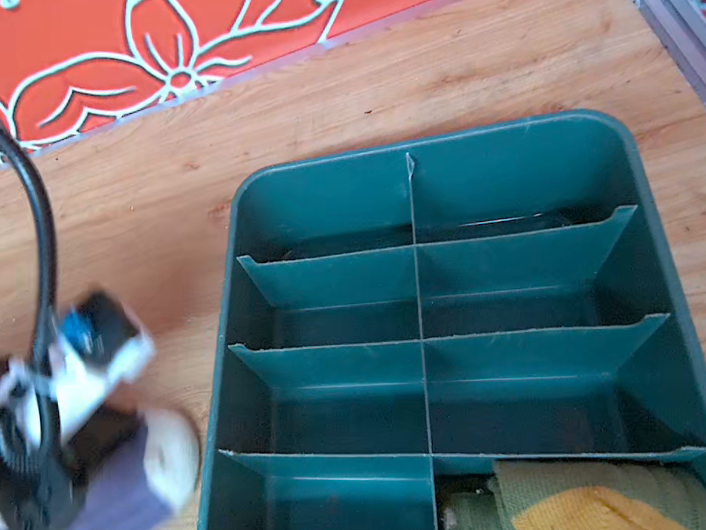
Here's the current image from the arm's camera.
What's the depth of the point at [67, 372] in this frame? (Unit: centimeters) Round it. 24 cm.
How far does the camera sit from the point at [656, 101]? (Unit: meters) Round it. Close to 0.43 m.
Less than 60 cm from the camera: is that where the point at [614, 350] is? Yes
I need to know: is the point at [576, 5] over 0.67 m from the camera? No
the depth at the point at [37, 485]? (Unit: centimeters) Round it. About 24 cm from the camera.
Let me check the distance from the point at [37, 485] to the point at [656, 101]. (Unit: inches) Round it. It's about 19 in.
